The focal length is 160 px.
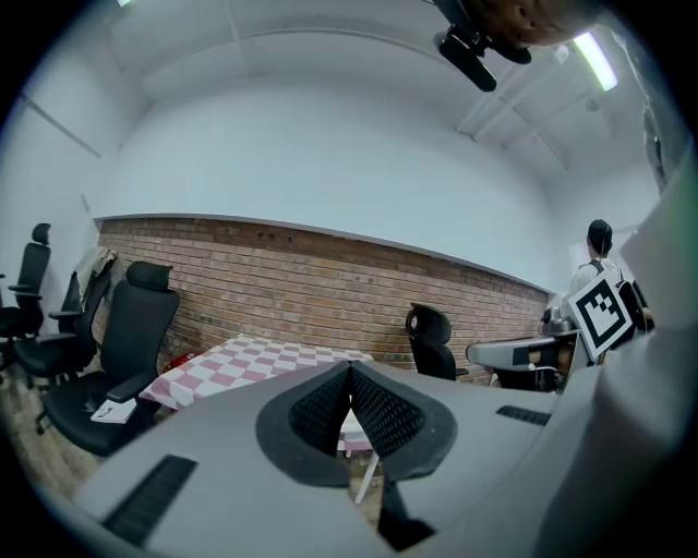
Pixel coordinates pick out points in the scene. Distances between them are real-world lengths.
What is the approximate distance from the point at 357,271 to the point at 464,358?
43.30 inches

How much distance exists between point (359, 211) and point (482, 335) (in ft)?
4.531

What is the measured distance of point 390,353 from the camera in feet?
3.277

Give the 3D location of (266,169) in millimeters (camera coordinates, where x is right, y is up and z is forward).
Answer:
(-490, 672, 825)

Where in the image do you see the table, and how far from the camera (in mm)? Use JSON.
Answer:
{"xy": [236, 359], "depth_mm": 575}

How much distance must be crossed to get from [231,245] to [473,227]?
65.81 inches

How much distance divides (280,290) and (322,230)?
1.394ft

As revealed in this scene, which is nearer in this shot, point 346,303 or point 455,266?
point 346,303

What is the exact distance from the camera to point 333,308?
0.968 metres

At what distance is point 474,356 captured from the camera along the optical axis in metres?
0.161

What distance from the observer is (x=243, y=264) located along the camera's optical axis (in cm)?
91.0

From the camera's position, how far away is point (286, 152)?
2.771ft

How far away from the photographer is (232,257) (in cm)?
90.2

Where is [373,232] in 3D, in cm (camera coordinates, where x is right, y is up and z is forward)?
(14.3, 26.9, 89.4)

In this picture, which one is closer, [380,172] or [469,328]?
[380,172]

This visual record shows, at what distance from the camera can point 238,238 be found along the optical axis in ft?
2.994

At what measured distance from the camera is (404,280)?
1042 mm

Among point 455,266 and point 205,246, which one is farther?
point 455,266
